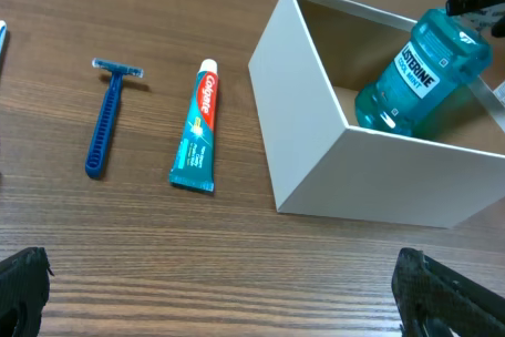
Which direction, right or left, do you sweep the bottle at pixel 445,55 to get it closer to the gripper, as the camera sees it? left
Is there more horizontal room between the bottle at pixel 445,55 and the left edge of the photo than between it and the right edge? yes
